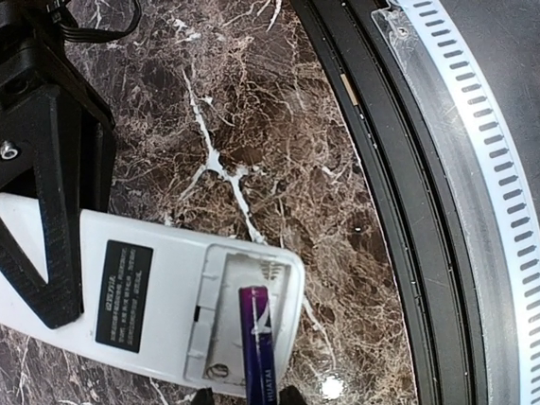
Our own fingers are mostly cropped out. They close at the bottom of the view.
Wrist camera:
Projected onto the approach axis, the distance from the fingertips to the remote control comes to 2 cm.
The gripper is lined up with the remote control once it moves 4 cm left and 3 cm up.
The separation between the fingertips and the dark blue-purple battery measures 2 cm.
